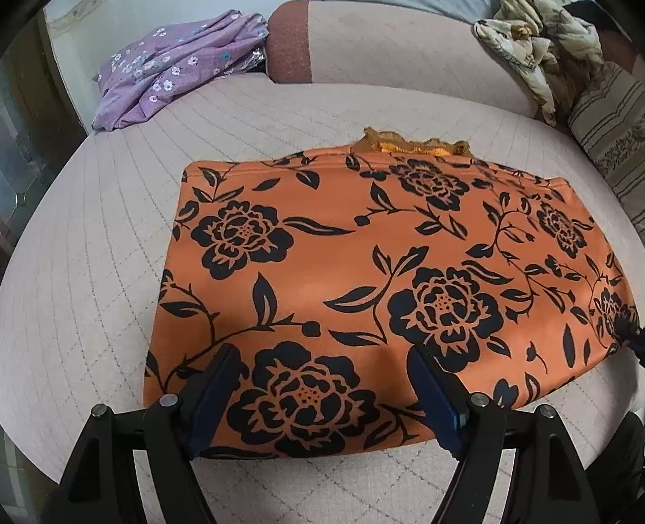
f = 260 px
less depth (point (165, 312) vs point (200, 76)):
point (165, 312)
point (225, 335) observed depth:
13.8 centimetres
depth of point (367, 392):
11.9 centimetres
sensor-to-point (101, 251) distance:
20.1 centimetres
